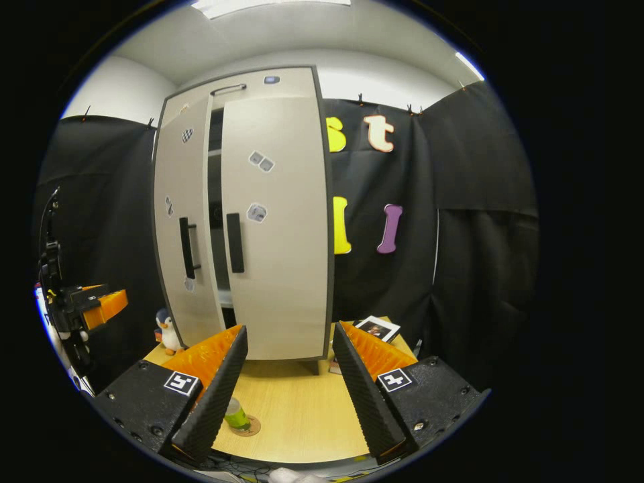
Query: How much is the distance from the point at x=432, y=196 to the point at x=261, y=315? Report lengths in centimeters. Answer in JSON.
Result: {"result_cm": 115.7}
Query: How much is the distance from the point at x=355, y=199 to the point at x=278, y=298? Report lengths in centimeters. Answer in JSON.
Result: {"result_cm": 74.0}
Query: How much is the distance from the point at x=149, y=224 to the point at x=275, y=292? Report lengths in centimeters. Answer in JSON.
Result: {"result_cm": 64.2}
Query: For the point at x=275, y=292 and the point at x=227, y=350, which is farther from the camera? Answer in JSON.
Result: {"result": "point at x=275, y=292"}
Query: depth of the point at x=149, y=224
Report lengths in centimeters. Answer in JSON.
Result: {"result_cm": 59.8}
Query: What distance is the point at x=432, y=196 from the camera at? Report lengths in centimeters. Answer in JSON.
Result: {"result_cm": 105.8}
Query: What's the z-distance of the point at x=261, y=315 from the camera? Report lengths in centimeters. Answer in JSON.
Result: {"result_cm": 46.4}
